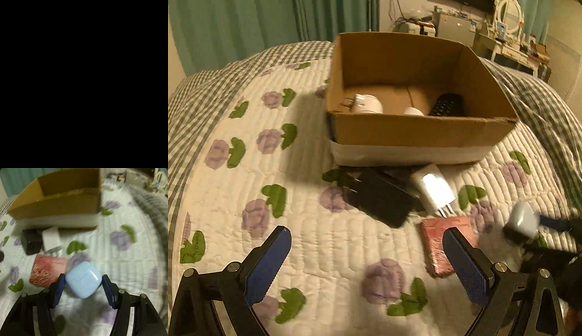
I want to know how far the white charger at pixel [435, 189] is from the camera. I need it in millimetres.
Approx. 211 millimeters
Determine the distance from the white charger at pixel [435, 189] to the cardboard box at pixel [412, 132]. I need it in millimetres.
Approx. 81 millimeters
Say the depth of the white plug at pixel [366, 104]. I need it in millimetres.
Approx. 241 millimeters
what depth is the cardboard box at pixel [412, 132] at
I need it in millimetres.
Approx. 169 millimeters
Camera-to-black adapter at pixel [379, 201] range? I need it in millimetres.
Approx. 189 millimeters
